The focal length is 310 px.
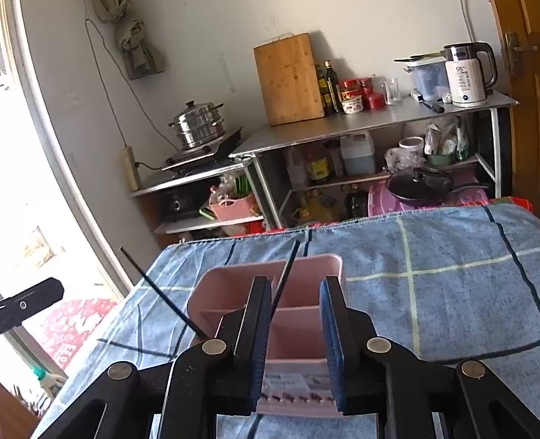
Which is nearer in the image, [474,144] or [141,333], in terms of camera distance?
[141,333]

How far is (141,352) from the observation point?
43.9cm

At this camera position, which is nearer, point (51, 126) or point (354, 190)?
point (51, 126)

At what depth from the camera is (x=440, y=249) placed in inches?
16.47

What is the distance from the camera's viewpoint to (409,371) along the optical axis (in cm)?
6.5

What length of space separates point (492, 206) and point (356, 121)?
0.86m

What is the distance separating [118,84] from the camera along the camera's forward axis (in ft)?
4.84

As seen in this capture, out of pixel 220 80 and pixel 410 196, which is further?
pixel 220 80

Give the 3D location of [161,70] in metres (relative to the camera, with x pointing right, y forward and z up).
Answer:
(-0.672, 1.654, 0.894)

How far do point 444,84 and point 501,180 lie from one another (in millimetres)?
479

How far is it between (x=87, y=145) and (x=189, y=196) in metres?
0.61

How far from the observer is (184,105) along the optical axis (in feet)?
5.71

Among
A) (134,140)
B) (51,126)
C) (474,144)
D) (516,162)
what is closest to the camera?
(516,162)

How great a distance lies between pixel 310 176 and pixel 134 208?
3.158ft

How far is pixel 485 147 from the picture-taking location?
1161 mm

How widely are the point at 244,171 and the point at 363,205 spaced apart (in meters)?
0.65

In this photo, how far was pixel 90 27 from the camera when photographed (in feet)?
4.09

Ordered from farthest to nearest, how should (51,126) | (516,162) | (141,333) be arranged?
(51,126), (516,162), (141,333)

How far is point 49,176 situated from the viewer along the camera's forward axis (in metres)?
1.24

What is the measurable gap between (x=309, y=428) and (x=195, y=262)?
43.6cm

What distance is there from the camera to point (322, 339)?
10.44 inches

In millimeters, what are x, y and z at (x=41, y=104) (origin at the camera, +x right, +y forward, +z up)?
(-1087, 1092, 516)

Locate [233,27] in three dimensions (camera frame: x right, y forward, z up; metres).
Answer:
(-0.217, 1.440, 1.030)
